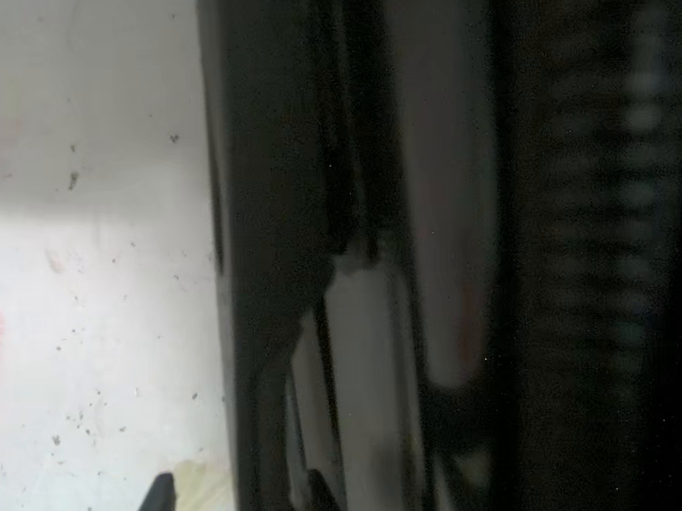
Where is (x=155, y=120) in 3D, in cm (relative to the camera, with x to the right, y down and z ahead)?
(-5.2, -3.6, 12.4)

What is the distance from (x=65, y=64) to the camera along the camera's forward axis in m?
0.111

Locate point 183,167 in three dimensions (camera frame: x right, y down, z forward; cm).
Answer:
(-4.6, -2.4, 13.1)

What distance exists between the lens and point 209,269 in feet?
0.470

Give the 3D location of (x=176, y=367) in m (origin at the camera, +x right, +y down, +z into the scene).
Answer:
(-0.054, 0.034, 0.148)

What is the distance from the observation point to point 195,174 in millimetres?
134

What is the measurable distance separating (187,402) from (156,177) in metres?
0.071

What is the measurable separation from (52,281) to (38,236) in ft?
0.043

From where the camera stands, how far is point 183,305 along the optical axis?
14.3 cm

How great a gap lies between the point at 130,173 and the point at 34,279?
0.040 metres

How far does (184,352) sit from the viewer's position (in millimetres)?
147

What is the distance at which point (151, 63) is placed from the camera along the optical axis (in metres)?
0.120

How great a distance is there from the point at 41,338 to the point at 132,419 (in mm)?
39

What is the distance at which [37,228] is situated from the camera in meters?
0.119

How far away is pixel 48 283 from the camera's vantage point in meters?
0.124

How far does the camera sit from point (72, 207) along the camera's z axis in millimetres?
121
